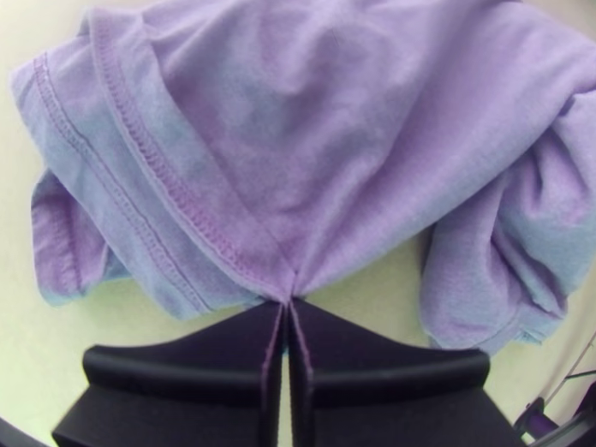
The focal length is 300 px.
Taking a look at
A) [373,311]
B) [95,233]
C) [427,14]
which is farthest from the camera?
[373,311]

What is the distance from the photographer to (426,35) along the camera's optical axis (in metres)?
0.089

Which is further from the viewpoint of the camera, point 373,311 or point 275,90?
point 373,311

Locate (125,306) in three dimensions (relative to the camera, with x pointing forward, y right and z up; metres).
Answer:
(0.123, -0.084, -0.041)

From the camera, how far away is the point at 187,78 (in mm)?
90

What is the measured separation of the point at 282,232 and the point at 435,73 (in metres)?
0.087

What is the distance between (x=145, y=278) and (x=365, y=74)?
11.7 centimetres

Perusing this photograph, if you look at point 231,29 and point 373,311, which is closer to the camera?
point 231,29

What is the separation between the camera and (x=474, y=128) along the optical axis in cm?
9.3

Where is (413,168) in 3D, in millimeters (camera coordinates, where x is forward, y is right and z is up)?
(104, 43, 21)

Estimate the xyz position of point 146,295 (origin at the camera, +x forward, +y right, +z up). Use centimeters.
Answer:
(12.5, -7.2, -3.4)

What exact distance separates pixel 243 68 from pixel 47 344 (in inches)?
7.22

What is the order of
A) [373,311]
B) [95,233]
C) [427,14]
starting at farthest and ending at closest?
[373,311], [95,233], [427,14]

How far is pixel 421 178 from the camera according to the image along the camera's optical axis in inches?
4.00

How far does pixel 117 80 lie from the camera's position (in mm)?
83

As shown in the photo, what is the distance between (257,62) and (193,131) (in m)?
0.033

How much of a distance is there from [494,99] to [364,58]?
2.11 inches

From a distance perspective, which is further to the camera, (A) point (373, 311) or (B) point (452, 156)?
(A) point (373, 311)

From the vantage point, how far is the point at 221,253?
10.1 cm

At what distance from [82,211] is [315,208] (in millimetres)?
102

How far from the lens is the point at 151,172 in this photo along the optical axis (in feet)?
0.302

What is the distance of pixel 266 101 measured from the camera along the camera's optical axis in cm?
9.5

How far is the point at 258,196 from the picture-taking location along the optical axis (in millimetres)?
106
